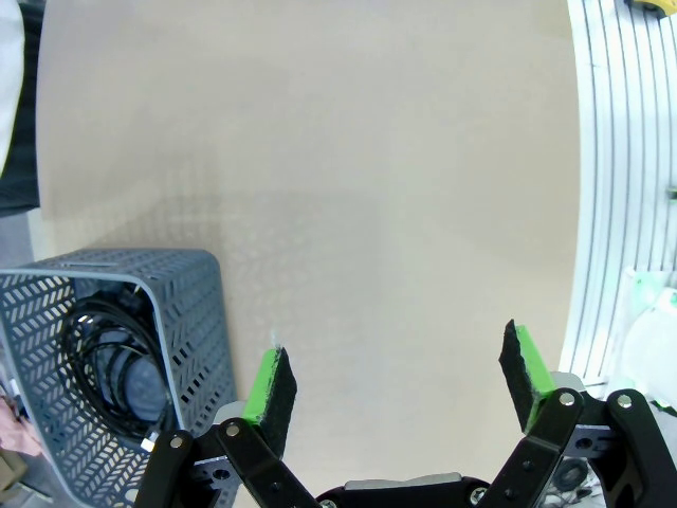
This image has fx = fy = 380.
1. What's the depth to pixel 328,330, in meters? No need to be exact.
0.36
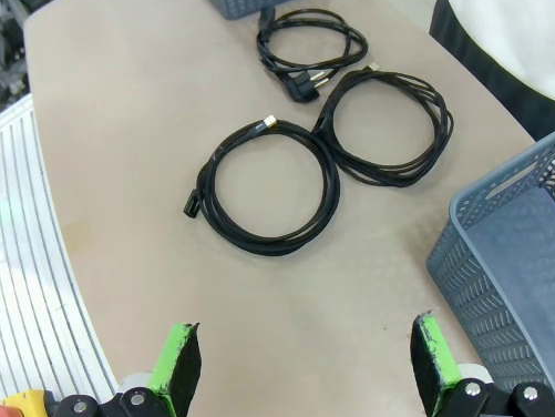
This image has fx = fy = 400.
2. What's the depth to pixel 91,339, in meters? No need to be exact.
0.54
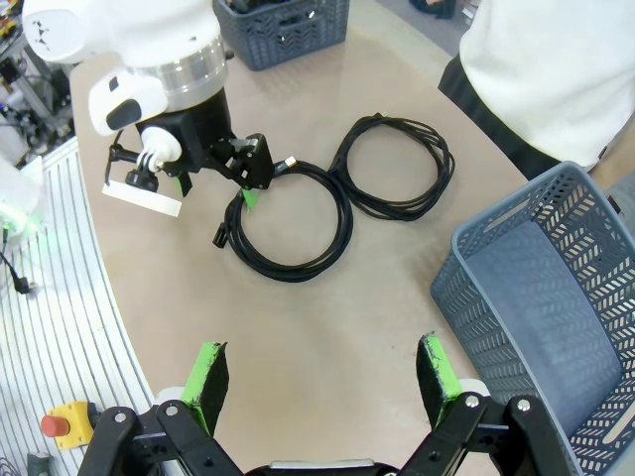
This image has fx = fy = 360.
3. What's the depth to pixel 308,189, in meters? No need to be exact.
0.48
